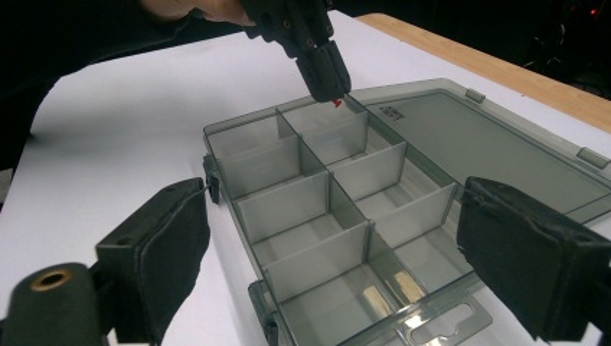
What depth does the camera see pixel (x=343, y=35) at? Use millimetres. 505
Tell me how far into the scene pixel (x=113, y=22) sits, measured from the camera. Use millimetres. 252
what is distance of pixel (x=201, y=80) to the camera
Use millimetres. 420
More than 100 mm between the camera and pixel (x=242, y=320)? yes
